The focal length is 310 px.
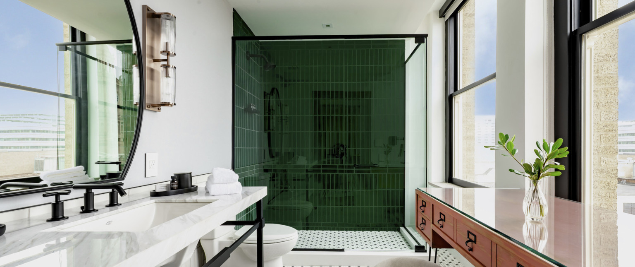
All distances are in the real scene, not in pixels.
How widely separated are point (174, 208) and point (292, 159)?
1.51 meters

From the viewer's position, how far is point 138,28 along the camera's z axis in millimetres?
1500

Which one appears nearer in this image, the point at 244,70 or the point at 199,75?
the point at 199,75

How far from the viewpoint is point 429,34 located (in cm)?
317

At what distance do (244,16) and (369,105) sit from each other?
1422 mm

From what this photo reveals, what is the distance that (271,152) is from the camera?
2.81 m

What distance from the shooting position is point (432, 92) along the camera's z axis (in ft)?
10.1

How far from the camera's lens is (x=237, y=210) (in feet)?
4.14

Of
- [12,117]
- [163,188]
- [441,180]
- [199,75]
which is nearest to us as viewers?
[12,117]

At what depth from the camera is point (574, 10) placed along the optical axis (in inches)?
61.2

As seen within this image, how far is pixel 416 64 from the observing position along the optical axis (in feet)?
8.95

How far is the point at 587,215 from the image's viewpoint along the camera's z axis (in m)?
1.03

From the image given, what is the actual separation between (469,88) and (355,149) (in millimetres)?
1071

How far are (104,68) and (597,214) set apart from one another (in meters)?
1.85

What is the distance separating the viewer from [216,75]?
7.86ft

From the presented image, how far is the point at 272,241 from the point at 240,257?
34cm

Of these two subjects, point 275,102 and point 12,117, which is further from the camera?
point 275,102

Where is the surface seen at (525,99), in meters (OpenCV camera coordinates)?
(1.12, -0.18, 1.67)

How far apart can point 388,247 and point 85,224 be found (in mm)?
2218

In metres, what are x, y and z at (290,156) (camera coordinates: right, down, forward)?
(-0.24, 0.21, 2.80)

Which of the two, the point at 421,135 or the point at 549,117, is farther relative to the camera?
the point at 421,135

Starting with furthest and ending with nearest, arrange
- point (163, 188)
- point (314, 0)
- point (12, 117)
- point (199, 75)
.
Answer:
point (314, 0), point (199, 75), point (163, 188), point (12, 117)

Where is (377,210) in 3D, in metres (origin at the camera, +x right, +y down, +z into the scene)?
(0.55, 0.70, 2.83)
